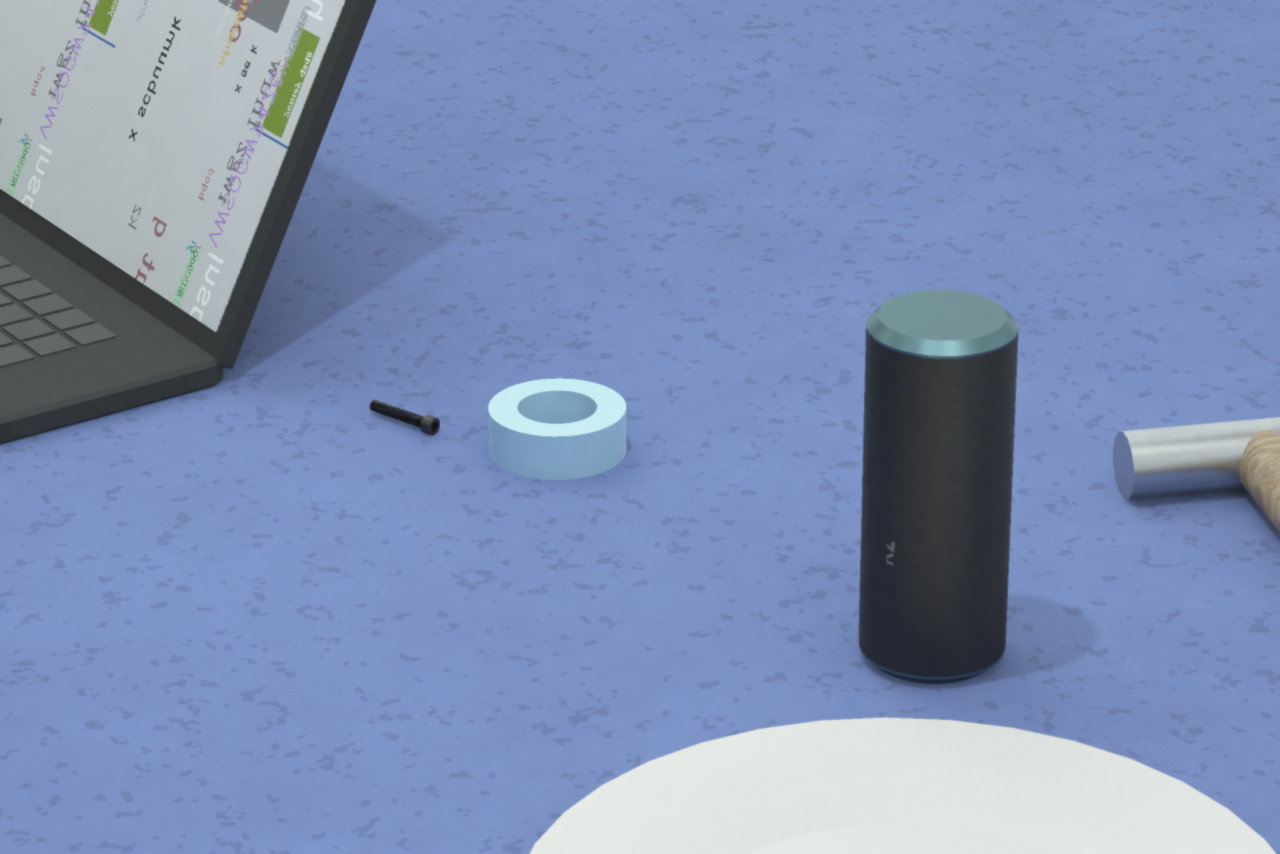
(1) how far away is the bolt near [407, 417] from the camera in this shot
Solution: 1.69 metres
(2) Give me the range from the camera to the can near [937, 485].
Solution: 1.46 metres
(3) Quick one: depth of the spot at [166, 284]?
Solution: 1.76 metres
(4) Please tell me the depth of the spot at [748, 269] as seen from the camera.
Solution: 1.84 metres
